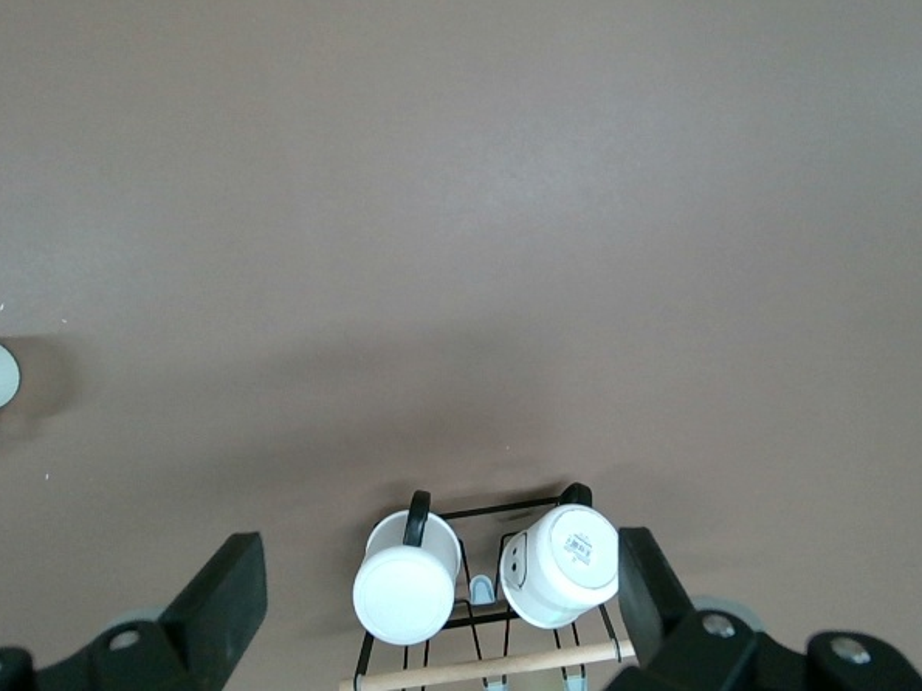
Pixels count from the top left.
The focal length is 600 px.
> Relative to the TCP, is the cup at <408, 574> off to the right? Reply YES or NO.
NO.
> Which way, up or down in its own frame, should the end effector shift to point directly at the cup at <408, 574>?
Down.
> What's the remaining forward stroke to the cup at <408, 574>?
Roughly 12.7 in.
